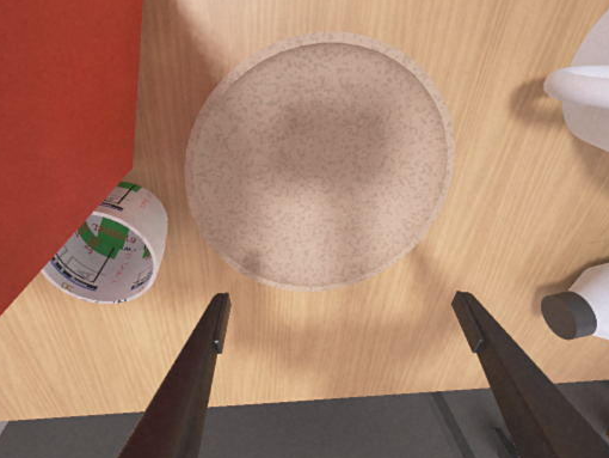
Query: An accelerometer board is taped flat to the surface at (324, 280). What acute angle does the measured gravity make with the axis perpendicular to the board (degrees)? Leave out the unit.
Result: 48
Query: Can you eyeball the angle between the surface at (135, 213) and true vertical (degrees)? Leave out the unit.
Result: 3
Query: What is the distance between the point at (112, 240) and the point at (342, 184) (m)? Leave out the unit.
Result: 0.131
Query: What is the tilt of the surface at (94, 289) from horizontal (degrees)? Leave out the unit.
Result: 88
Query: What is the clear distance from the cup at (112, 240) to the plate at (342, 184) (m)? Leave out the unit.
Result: 0.016
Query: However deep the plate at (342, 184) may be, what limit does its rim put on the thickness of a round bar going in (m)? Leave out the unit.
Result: 0.127
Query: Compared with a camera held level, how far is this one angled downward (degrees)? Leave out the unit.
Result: 59
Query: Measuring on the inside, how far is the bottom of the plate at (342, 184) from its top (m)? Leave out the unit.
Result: 0.014
